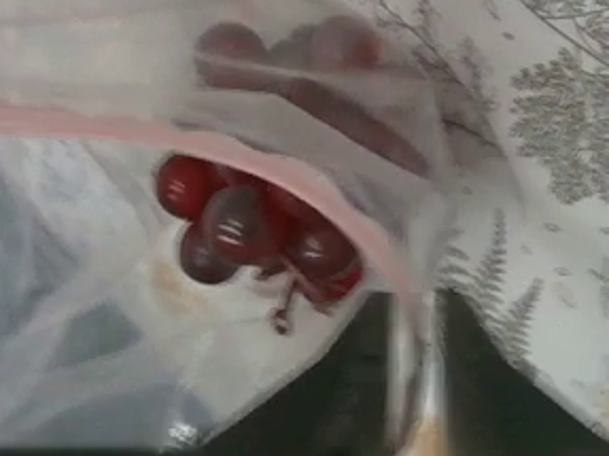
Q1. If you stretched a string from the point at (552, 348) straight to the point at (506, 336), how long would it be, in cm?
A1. Close to 2.1 cm.

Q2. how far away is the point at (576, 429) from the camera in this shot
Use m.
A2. Depth: 0.083 m.

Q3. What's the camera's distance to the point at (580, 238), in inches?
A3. Looks like 10.3 in.

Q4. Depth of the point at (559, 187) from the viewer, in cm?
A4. It's 26.2 cm away.

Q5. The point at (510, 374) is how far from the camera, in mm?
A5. Close to 99 mm.

